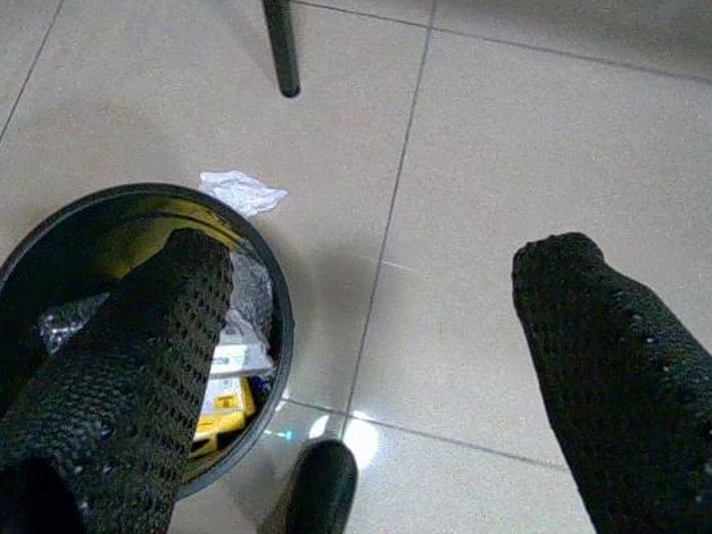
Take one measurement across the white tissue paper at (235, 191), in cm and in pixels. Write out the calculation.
Actual size ≈ 10.7 cm
Edge pixels: (201, 176), (273, 207)
Apparent size = √((273 - 201)² + (207 - 176)²) = 78 px
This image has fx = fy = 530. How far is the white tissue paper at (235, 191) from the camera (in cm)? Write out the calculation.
Distance = focal length · actual size / apparent size = 530 · 10.7 / 78 = 72.7 cm
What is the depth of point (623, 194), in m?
0.717
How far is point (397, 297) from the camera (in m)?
0.670
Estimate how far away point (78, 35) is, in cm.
78.5
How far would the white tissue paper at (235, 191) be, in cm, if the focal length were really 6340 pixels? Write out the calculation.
Distance = focal length · actual size / apparent size = 6340 · 10.7 / 78 = 869.7 cm
